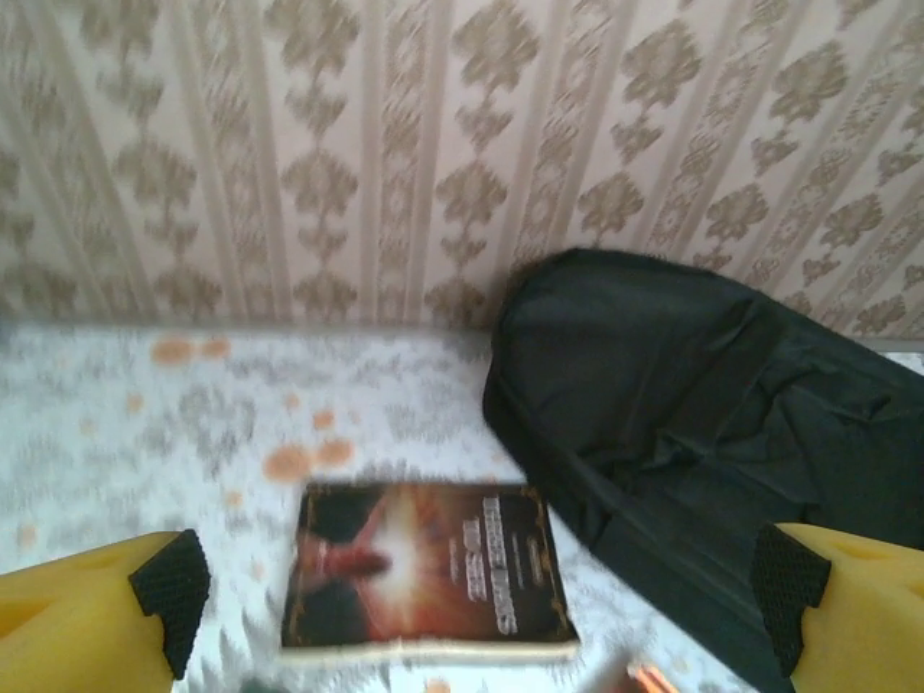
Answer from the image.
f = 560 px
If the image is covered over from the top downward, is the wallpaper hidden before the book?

Yes.

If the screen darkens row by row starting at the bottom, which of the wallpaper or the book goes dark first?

The book.

